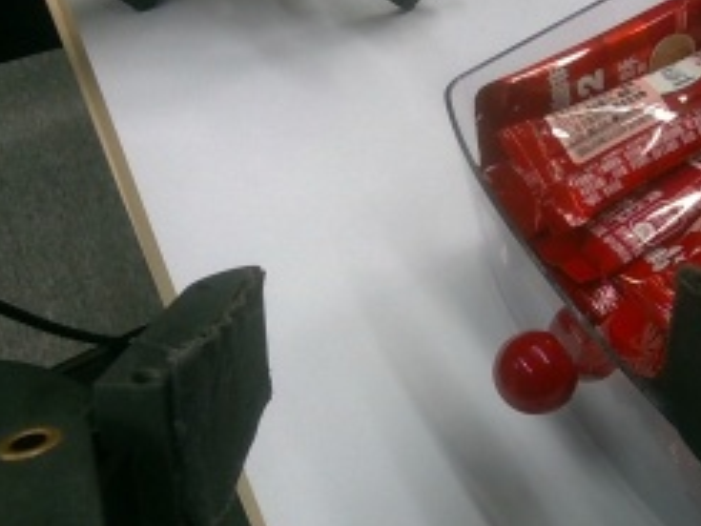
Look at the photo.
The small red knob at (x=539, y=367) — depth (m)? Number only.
0.121
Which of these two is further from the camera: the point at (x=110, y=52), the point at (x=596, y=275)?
point at (x=110, y=52)
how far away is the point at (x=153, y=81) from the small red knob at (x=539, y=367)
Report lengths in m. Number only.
0.211
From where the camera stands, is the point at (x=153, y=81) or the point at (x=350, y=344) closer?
point at (x=350, y=344)
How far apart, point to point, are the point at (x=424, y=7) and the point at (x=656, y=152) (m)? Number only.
0.177
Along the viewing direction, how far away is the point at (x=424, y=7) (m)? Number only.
0.279
